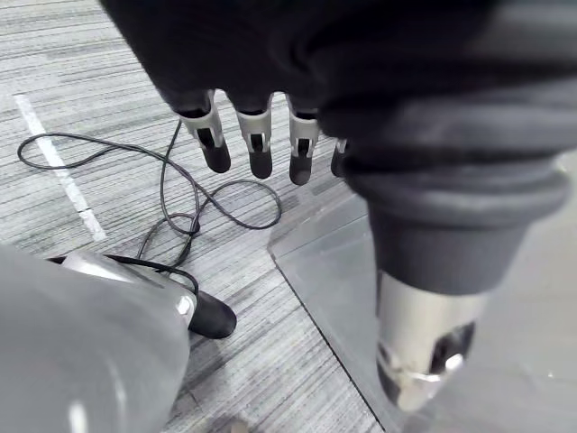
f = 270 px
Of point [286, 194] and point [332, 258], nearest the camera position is point [332, 258].
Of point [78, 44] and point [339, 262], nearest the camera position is point [339, 262].
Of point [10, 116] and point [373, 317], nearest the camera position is point [373, 317].
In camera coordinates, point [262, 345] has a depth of 54.1 cm.
